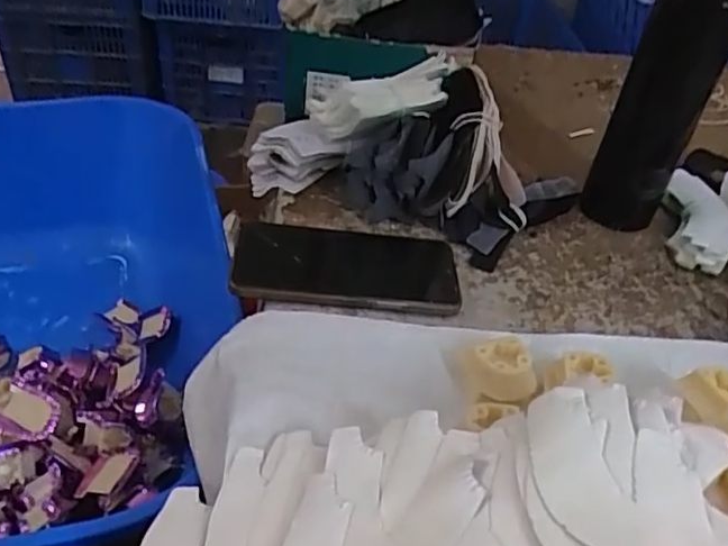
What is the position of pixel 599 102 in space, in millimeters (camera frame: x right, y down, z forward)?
(289, -209, 838)

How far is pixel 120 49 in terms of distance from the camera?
5.793ft

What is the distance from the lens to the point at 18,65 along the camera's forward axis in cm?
183.1

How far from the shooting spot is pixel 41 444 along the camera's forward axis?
558mm

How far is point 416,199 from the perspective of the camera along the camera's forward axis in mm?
546

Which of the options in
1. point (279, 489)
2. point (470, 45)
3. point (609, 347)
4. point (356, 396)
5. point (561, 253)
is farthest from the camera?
point (470, 45)

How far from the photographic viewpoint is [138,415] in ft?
1.912

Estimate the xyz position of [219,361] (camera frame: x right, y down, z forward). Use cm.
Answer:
(-9.2, 5.6, 43.1)

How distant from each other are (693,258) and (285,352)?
1.147 feet

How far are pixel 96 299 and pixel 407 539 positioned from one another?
0.597 meters

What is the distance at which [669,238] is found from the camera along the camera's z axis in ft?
1.936

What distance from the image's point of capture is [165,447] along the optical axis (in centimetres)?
60.4

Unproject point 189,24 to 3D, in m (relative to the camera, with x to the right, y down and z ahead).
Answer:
(-0.461, -0.656, 1.773)

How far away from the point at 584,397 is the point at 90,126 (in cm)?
68.9

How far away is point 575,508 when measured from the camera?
27.4cm

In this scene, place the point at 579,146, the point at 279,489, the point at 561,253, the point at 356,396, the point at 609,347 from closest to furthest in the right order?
the point at 279,489
the point at 356,396
the point at 609,347
the point at 561,253
the point at 579,146

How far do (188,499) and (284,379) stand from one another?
0.286 ft

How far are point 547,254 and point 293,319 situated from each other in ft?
0.743

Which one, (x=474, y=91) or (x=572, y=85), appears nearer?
(x=474, y=91)

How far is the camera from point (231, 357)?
425mm

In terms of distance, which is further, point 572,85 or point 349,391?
point 572,85

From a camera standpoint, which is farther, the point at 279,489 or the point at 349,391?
the point at 349,391

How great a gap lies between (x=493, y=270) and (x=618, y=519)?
27.9 centimetres
